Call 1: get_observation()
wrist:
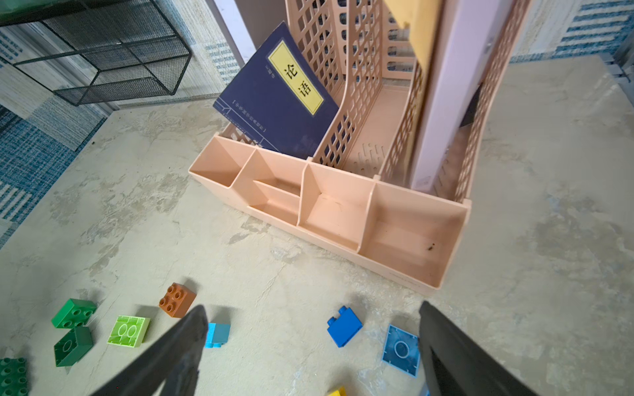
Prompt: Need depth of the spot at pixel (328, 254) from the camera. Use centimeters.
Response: It's about 29.8 centimeters away.

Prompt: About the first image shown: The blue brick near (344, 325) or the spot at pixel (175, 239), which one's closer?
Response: The blue brick near (344, 325) is the nearer one.

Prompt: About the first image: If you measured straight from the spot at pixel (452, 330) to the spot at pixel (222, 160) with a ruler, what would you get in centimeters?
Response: Somewhere around 34.6 centimeters.

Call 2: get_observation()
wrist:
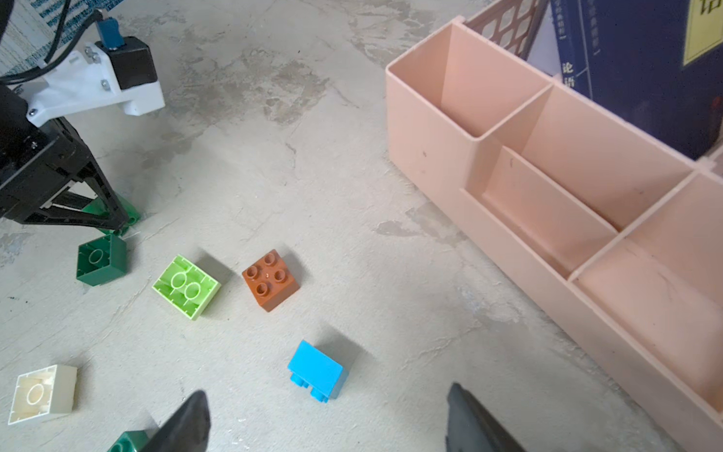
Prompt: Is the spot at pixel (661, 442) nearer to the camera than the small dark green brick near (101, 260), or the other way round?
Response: It's the spot at pixel (661, 442).

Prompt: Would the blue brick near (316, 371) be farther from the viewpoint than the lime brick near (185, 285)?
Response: Nope

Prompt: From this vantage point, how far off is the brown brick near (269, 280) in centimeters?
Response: Around 24.5 centimeters.

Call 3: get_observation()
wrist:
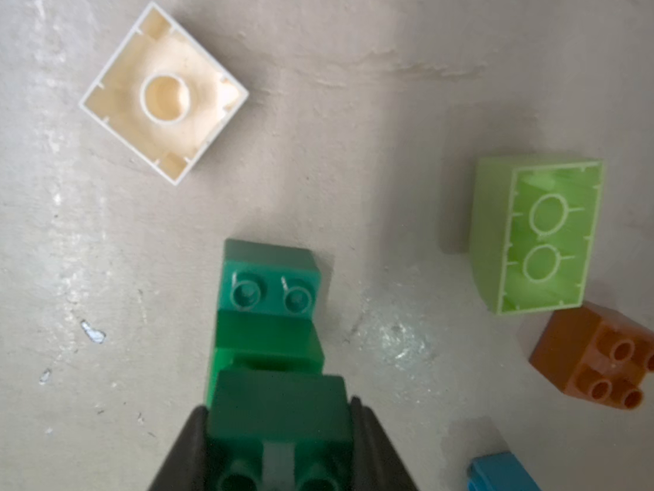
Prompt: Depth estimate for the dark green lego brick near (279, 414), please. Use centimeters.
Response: Somewhere near 9.0 centimeters.

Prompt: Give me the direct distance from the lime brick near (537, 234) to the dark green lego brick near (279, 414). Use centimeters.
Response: Best guess: 10.3 centimeters.

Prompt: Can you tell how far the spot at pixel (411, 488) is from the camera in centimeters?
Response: Looks like 7.6 centimeters.

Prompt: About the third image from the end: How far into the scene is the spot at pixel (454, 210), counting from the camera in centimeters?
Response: Estimated at 20.0 centimeters.

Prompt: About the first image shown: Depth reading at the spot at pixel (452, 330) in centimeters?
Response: 7.8 centimeters from the camera.

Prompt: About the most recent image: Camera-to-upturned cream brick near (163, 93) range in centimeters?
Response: 9.9 centimeters, roughly.

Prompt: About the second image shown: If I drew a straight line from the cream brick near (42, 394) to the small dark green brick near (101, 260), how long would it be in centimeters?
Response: Somewhere around 10.0 centimeters.

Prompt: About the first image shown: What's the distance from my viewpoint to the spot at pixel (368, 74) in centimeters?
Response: The camera is 34.6 centimeters from the spot at pixel (368, 74).

